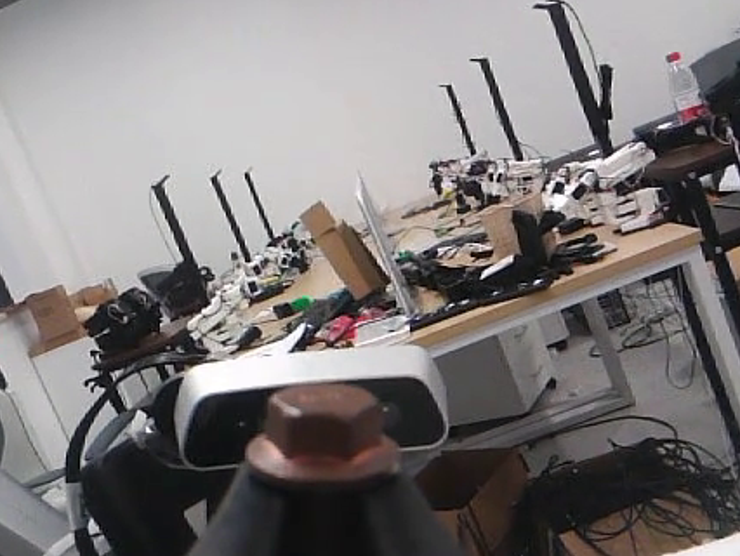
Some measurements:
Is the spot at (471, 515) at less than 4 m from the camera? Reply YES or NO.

YES

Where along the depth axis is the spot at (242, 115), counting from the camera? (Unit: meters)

About 5.11 m

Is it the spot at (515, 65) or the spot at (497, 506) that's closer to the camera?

The spot at (497, 506)

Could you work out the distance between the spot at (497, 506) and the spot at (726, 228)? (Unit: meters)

About 0.83 m

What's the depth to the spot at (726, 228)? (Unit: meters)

About 1.98 m

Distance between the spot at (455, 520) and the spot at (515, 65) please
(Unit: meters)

About 3.55 m

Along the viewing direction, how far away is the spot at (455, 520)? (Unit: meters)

About 1.95 m

